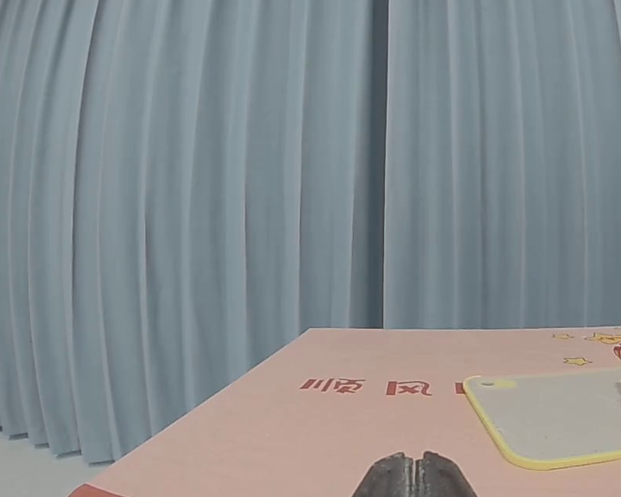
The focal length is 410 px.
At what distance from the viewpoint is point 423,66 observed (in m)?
1.21

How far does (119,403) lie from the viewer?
152.0cm

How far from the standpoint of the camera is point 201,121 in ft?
4.67

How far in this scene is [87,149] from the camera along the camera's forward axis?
158.2 cm

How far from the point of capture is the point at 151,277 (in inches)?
58.16

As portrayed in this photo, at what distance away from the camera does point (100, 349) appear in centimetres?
154.8

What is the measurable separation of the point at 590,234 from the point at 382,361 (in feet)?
3.04

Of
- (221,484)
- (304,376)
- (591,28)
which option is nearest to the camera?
(221,484)

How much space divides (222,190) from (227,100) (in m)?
0.32

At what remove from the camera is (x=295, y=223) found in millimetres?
1283

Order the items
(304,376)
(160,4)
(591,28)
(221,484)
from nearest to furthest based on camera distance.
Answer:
(221,484) < (304,376) < (591,28) < (160,4)

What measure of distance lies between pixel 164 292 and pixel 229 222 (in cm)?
36.5

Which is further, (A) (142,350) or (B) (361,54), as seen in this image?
(A) (142,350)

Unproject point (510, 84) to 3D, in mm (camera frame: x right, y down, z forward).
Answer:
(613, -530, 1116)

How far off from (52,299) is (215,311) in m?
0.79

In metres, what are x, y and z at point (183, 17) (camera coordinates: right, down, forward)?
(-0.532, -0.902, 1.481)

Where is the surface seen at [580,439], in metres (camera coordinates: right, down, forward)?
(0.198, 0.148, 0.241)

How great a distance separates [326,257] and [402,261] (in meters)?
0.24

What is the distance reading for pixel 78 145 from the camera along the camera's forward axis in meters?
1.59

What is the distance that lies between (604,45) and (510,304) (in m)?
0.93

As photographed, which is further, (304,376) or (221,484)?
(304,376)

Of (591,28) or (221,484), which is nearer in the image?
(221,484)

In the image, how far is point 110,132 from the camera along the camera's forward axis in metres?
1.54
